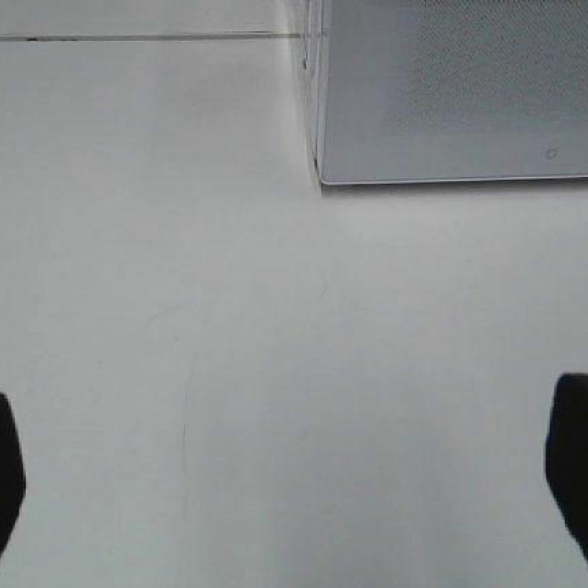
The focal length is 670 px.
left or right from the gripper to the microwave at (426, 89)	Right
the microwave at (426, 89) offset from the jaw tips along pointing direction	38 cm
